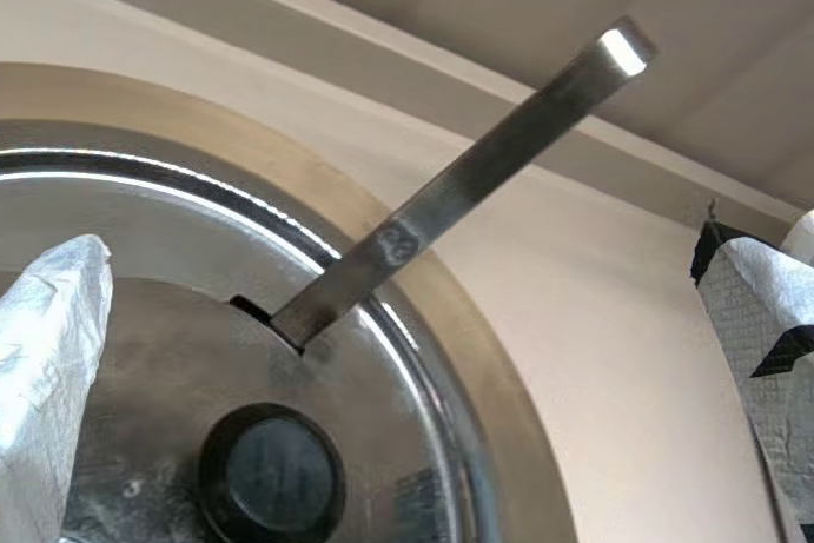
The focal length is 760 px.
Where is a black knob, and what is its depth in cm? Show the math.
Position in the image: (272, 481)
Edges: (195, 483), (345, 479)
Apparent span = √((345 - 195)² + (483 - 479)²) = 150 px
Actual span ≈ 4.3 cm
Depth = focal length × actual span / apparent span = 760 × 4.3 / 150 = 21.8 cm
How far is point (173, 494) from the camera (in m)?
0.212
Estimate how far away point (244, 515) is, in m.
0.199
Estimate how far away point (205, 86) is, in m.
0.295
